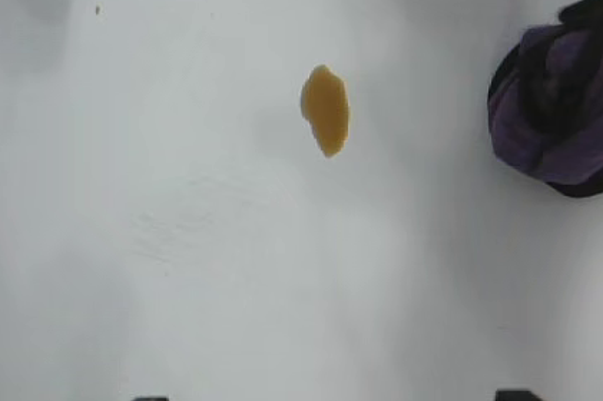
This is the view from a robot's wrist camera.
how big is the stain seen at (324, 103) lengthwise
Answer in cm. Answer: 4.5
